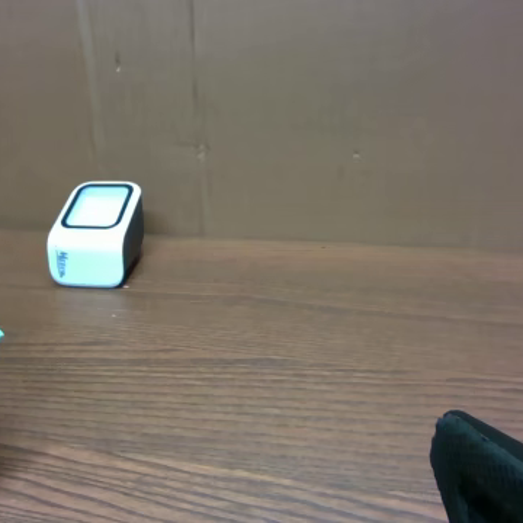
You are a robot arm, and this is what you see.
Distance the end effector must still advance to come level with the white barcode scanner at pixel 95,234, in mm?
Approximately 405 mm
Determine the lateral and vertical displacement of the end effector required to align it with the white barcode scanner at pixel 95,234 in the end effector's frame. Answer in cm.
Left 12.7 cm; down 11.7 cm
